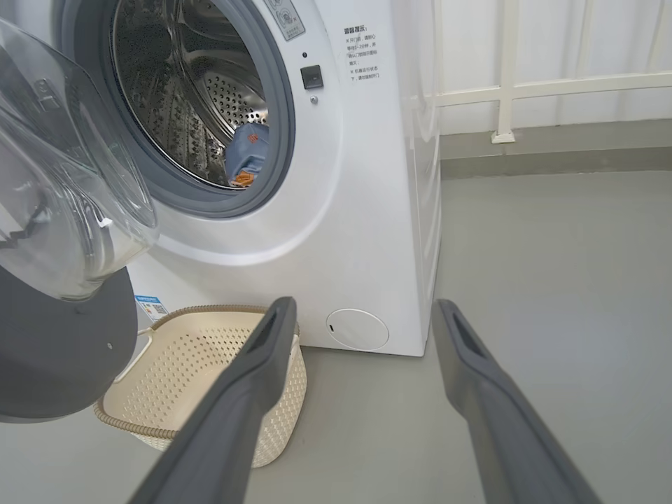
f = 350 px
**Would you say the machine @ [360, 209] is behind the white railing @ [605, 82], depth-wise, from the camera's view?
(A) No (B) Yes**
A

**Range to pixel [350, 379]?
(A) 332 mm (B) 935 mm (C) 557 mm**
C

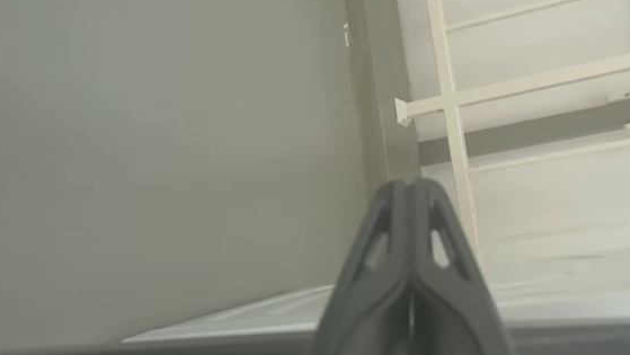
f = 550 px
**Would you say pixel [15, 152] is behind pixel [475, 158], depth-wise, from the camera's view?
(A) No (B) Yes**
A

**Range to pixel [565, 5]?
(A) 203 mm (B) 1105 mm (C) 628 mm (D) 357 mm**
B

